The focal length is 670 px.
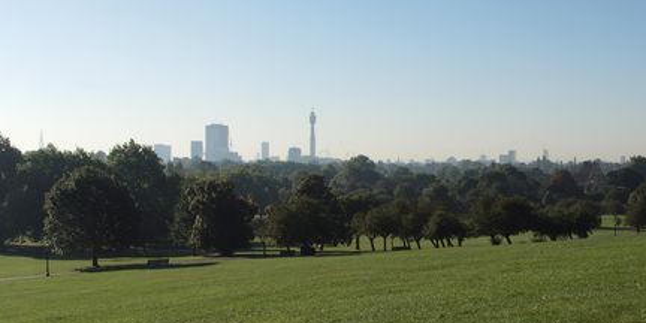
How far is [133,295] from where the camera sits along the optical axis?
122 ft

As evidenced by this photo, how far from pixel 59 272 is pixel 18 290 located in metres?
23.3

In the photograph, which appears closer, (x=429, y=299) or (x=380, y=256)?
(x=429, y=299)

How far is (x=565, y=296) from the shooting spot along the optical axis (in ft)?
66.1

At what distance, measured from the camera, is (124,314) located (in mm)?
28630

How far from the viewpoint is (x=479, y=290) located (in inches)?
921

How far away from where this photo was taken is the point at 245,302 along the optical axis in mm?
27446

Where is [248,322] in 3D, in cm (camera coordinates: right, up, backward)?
(-248, -544, -2279)

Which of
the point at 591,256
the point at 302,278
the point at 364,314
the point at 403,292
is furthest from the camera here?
the point at 302,278

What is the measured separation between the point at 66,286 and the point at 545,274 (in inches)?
1476

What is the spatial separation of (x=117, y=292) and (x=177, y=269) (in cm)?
2104

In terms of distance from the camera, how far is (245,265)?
60.6 m

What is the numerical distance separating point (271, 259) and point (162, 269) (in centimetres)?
1181

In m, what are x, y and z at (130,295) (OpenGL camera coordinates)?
(-10.45, -7.34, -37.41)

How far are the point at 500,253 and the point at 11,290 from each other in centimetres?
3550

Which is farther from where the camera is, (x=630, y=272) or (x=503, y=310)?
(x=630, y=272)

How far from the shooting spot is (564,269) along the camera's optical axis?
2623cm

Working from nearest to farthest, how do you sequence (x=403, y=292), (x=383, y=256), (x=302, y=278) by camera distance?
(x=403, y=292) → (x=302, y=278) → (x=383, y=256)

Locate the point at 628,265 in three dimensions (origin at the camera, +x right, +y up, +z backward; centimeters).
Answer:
(1184, -402, -2527)

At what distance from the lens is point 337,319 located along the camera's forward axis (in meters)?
21.1

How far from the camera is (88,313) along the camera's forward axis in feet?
101

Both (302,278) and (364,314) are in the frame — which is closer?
(364,314)

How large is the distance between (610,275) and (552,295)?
12.6 ft
